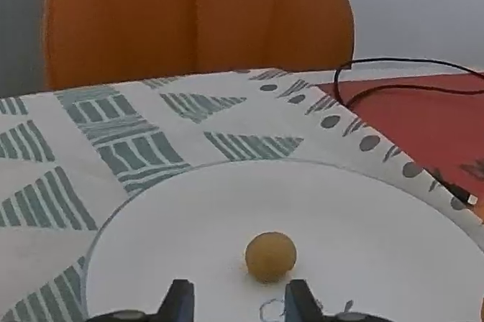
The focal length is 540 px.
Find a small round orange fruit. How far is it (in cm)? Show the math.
Location: (269, 258)
Edge pixels: (250, 275), (288, 237)
Apparent span = √((288 − 250)² + (275 − 237)²) = 54 px
True span ≈ 2.8 cm
Depth = focal length × true span / apparent span = 540 × 2.8 / 54 = 28.0 cm
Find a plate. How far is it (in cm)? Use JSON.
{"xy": [373, 249], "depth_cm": 29.6}
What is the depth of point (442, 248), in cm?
28.0
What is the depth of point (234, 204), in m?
0.303
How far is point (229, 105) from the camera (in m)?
0.468
